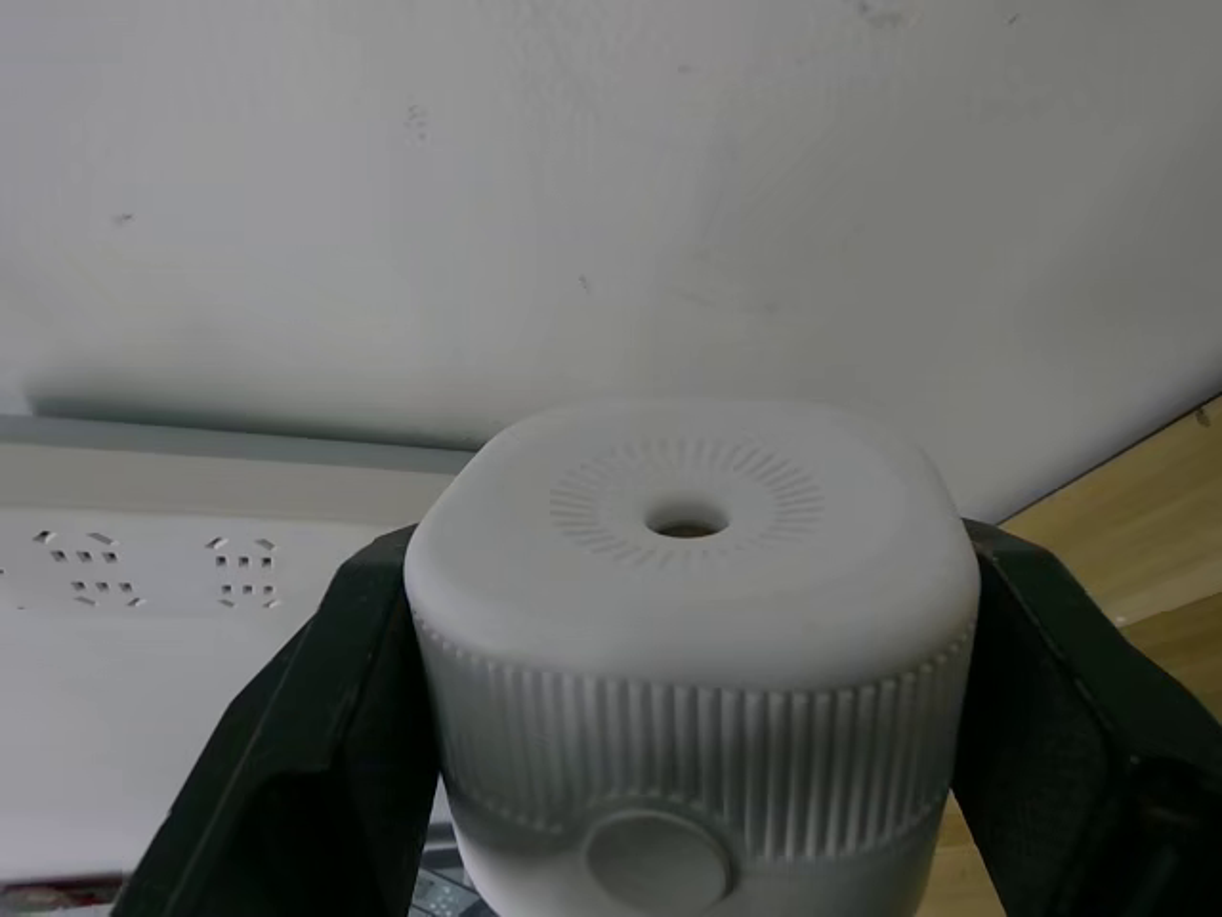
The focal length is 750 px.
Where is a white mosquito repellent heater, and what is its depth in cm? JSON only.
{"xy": [694, 612], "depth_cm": 6.1}
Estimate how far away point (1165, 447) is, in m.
0.24
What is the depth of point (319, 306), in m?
0.19
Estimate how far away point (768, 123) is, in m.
0.15
